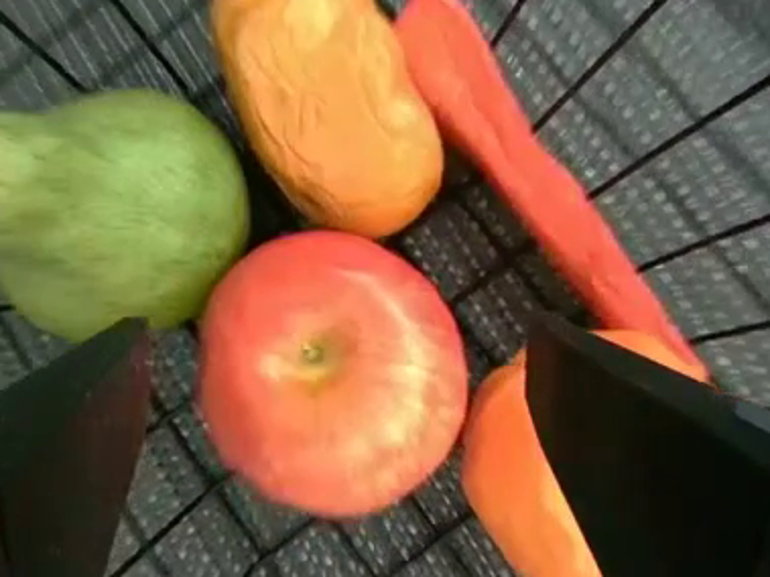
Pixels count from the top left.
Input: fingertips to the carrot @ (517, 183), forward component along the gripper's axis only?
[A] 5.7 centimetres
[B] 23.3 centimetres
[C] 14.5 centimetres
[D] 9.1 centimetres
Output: D
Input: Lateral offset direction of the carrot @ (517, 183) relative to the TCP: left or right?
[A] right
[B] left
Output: A
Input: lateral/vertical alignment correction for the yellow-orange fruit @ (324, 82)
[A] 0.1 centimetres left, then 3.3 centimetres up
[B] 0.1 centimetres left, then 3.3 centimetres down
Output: A
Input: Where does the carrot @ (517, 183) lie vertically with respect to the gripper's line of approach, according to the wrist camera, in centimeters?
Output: 0.3 centimetres up
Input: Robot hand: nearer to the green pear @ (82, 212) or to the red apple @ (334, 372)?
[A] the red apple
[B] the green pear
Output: A
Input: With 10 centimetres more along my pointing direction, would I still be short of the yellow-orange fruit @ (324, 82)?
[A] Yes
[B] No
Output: B
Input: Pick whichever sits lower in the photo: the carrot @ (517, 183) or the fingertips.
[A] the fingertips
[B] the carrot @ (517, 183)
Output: A
